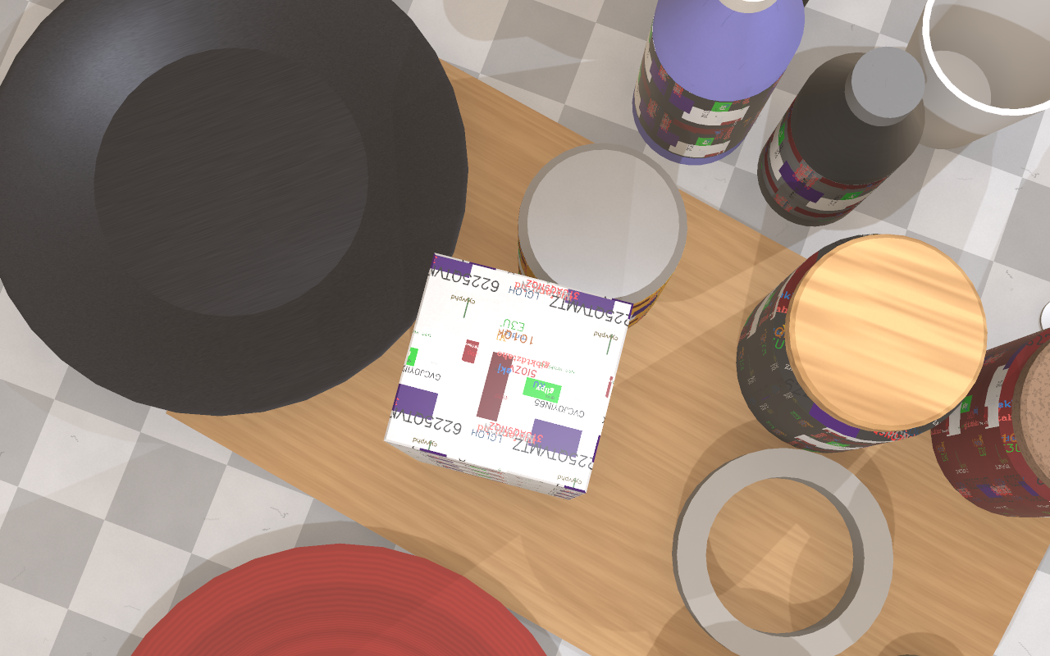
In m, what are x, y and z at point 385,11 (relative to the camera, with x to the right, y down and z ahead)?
(-0.070, -0.160, 0.751)

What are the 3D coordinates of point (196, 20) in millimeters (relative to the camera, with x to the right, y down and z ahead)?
(-168, -157, 763)

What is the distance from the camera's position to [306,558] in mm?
723

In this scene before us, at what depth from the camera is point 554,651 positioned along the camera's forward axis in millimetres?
734

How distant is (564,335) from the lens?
1.814ft

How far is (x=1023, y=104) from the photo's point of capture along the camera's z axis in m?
0.71

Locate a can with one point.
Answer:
(603,225)

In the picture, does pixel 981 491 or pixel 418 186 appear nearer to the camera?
pixel 981 491

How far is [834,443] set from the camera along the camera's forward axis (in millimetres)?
671

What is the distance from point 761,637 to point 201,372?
300 millimetres

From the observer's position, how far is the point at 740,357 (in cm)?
73.0

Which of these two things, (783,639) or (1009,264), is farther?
(1009,264)

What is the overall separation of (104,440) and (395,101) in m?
0.23

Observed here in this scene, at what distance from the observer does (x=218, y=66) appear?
765 mm

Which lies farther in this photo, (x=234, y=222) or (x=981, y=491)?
(x=234, y=222)

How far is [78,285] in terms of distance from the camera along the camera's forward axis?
2.435 feet

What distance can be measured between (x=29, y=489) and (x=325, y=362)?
163mm

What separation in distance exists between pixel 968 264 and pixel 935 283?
0.501ft
